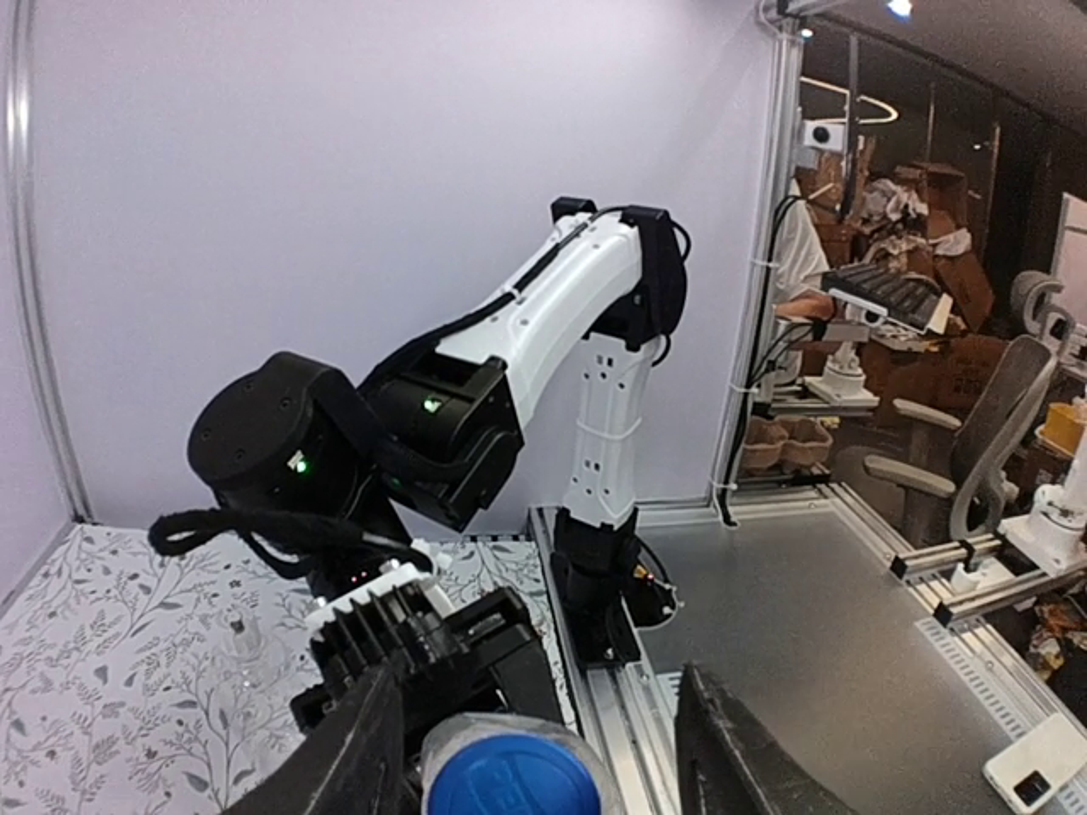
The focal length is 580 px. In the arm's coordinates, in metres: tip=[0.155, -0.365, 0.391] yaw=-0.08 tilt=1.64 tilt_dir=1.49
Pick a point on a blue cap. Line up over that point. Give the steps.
Blue cap: pixel (518, 773)
Where the gripper would land: below the picture
Gap right in the picture ≈ -0.003 m
Gap up in the picture ≈ -0.015 m, ignoring height (the point only appears above the landing spot because of the viewpoint)
Picture right, in the arm's axes = (cos(yaw), sin(yaw)) = (cos(-0.08), sin(-0.08)) = (0.997, -0.080)
Picture up, in the arm's axes = (-sin(yaw), cos(yaw)) = (0.080, 0.997)
Move = gap right * picture right + gap up * picture up = -0.003 * (0.997, -0.080) + (-0.015) * (0.080, 0.997) = (-0.004, -0.015) m
Target = tip + move = (0.155, -0.365) + (-0.004, -0.015) = (0.151, -0.380) m
Length of the move = sqrt((-0.004)^2 + (-0.015)^2) = 0.016 m
Already lined up (within 0.02 m)? 0.016 < 0.02, so yes
